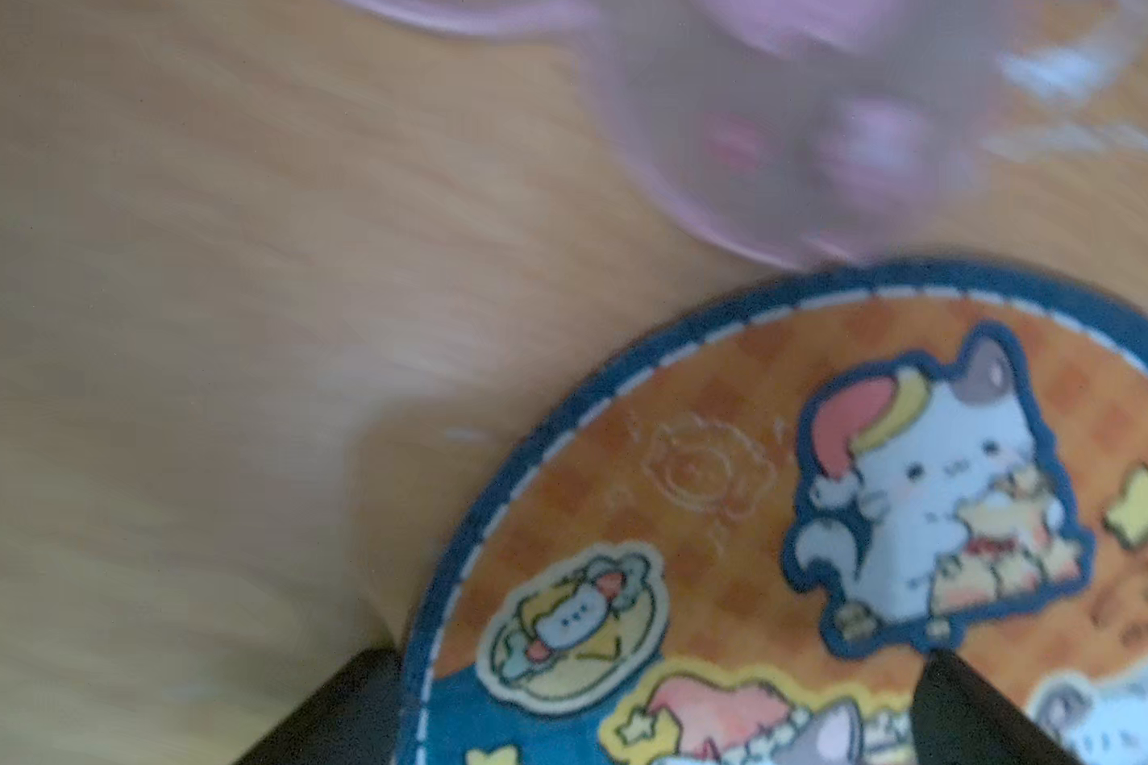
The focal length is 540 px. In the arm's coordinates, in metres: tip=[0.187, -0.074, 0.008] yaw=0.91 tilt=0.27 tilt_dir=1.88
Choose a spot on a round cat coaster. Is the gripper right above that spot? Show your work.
Round cat coaster: pixel (897, 459)
Spot straight below the gripper: (632, 666)
Offset right in the image ≈ 0.046 m
Offset up in the image ≈ 0.033 m
Image right, in the arm's axes = (cos(yaw), sin(yaw)) = (cos(0.91), sin(0.91)) = (0.614, 0.790)
Image up, in the arm's axes = (-sin(yaw), cos(yaw)) = (-0.790, 0.614)
Move = offset right · image right + offset up · image up = 0.046 · (0.614, 0.790) + 0.033 · (-0.790, 0.614) = (0.002, 0.057) m
Target = tip + move = (0.187, -0.074) + (0.002, 0.057) = (0.189, -0.017) m
Length of the move = √(0.002² + 0.057²) = 0.057 m
Lined up (within 0.02 m)? 0.057 ≥ 0.02, so no
